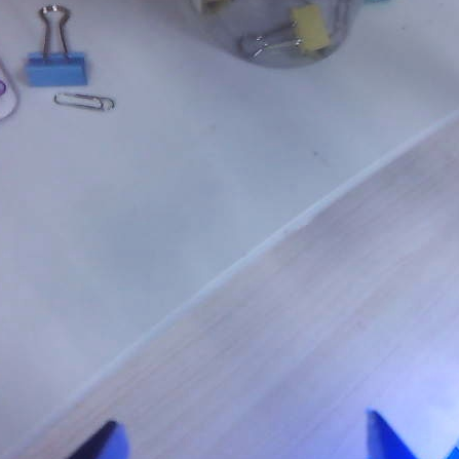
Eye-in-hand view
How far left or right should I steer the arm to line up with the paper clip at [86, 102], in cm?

Left by 9.3 centimetres.

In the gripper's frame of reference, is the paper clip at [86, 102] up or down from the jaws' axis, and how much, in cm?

Up by 2.8 centimetres.

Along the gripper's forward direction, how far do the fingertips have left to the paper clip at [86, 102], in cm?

17.1 centimetres.

